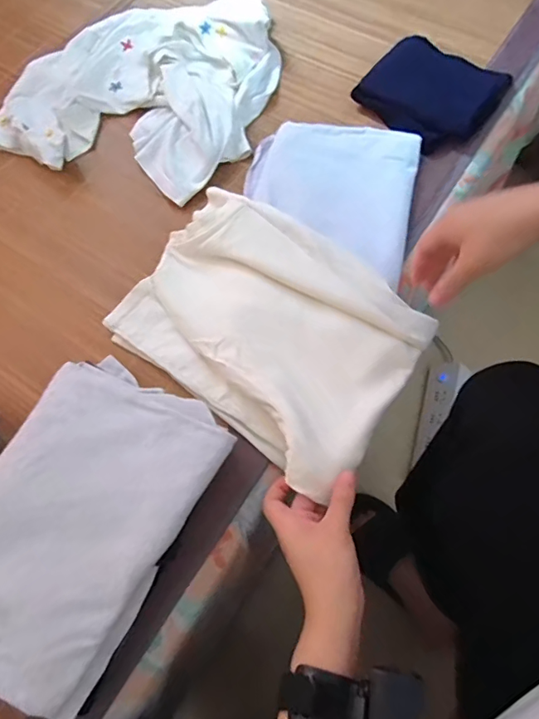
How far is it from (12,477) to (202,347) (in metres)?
0.208

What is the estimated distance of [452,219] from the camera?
1.298 ft

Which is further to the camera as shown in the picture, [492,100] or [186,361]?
[492,100]

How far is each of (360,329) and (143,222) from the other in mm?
305

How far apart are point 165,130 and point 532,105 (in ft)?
1.637

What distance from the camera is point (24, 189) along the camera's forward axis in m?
0.626

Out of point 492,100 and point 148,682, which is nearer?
point 148,682

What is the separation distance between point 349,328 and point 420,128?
0.295 meters

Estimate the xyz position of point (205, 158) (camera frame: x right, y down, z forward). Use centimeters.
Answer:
(-7.9, -24.8, 59.7)

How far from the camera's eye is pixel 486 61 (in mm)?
643

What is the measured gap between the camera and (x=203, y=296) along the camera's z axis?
518 mm

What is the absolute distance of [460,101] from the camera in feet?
1.957

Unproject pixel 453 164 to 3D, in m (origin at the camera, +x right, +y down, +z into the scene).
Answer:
(0.223, -0.236, 0.587)

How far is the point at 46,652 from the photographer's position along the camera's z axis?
1.194 feet

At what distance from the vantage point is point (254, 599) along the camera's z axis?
2.521ft

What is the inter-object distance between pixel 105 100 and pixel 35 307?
1.019 ft

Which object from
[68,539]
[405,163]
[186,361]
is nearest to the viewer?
[68,539]

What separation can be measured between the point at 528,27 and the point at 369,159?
0.321 m

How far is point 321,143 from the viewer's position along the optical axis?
57.7 centimetres

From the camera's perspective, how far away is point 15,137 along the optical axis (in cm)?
62.3

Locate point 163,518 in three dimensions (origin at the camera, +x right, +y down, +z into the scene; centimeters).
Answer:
(-8.8, 13.2, 39.6)

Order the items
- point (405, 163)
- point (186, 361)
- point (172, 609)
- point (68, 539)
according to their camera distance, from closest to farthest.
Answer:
1. point (68, 539)
2. point (172, 609)
3. point (186, 361)
4. point (405, 163)

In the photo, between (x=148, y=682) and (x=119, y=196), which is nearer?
(x=148, y=682)
